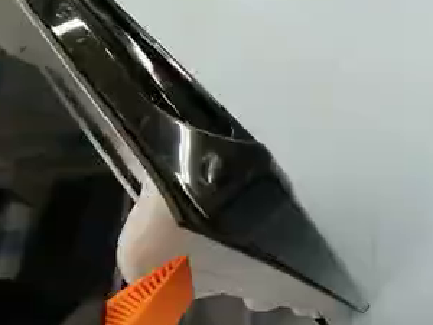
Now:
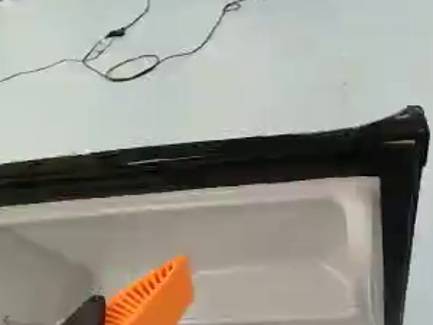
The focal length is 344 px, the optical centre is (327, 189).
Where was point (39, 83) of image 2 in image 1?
out of view
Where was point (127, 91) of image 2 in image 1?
out of view
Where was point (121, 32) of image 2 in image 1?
out of view
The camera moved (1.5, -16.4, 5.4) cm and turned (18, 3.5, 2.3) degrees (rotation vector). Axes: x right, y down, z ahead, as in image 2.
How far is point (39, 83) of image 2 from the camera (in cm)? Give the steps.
In image 1: out of view, so can't triangulate
Estimated depth ≈ 207.6 cm
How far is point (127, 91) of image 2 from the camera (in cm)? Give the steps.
In image 1: out of view, so can't triangulate
Estimated depth ≈ 187.5 cm
